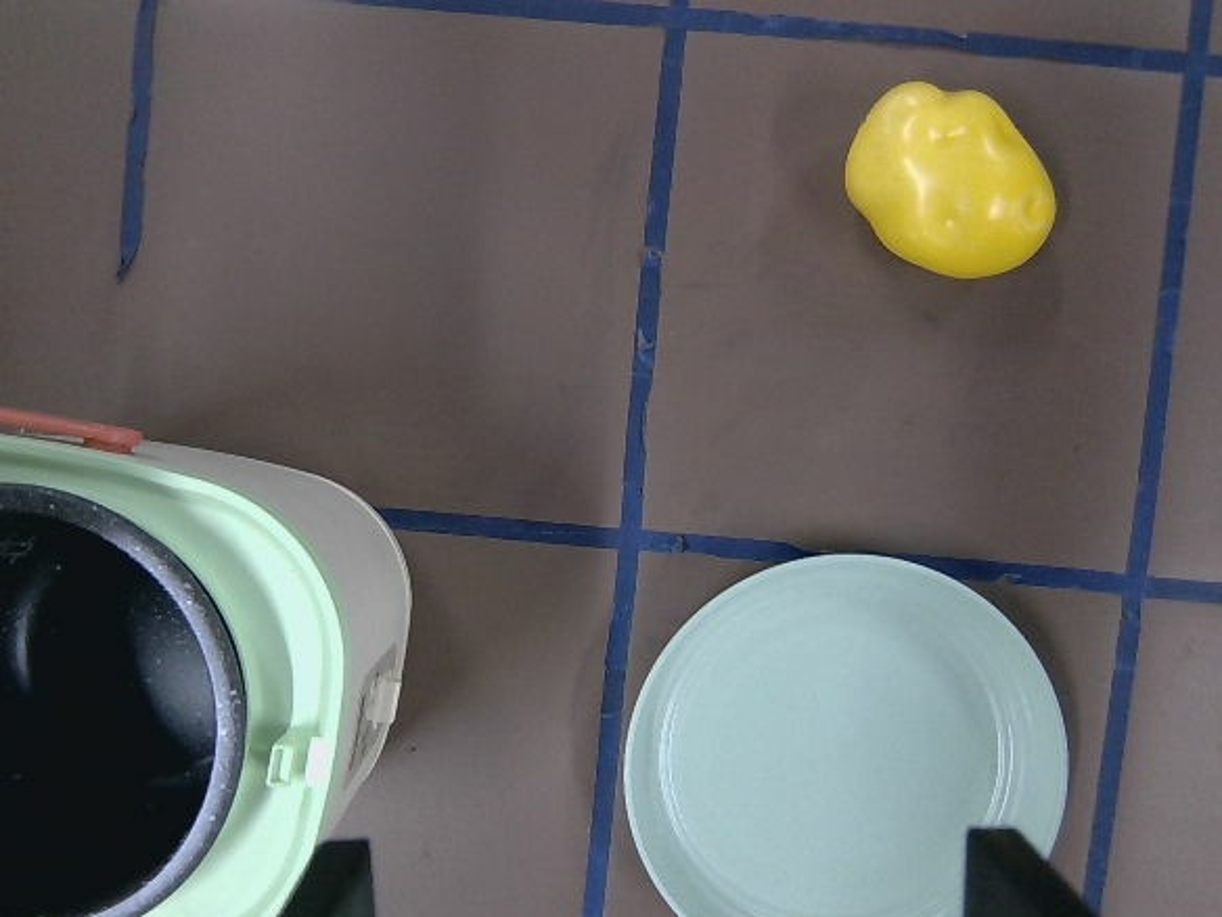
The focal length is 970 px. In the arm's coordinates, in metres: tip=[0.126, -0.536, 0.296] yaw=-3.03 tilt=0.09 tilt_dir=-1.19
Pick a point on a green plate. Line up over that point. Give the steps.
Green plate: pixel (848, 712)
Spot straight below the gripper: (634, 622)
Error right in the image: about 0.099 m
Error up in the image: about -0.043 m
Image right, in the arm's axes = (cos(yaw), sin(yaw)) = (cos(-3.03), sin(-3.03)) = (-0.994, -0.111)
Image up, in the arm's axes = (-sin(yaw), cos(yaw)) = (0.111, -0.994)
Move = error right * image right + error up * image up = 0.099 * (-0.994, -0.111) + (-0.043) * (0.111, -0.994) = (-0.103, 0.032) m
New position = tip + move = (0.126, -0.536) + (-0.103, 0.032) = (0.023, -0.504) m
Length of the move = sqrt((-0.103)^2 + 0.032^2) = 0.108 m
Lined up before the move (within 0.02 m)? 0.108 >= 0.02, so no
